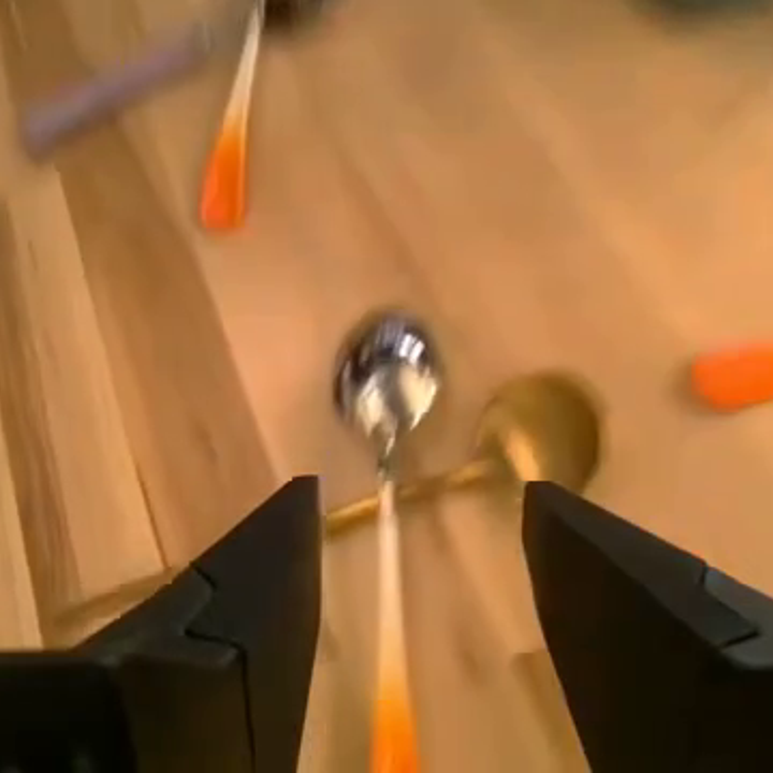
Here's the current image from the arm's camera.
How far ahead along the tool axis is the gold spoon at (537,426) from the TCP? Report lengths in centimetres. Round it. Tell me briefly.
The gold spoon at (537,426) is 9 cm ahead.
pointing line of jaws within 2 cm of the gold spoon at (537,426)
no
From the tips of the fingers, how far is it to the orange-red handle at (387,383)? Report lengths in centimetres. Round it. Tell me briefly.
11 cm in a straight line.
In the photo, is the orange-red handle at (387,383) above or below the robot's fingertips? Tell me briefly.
In the photo, the orange-red handle at (387,383) is above the robot's fingertips.
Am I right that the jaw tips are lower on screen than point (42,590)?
No.
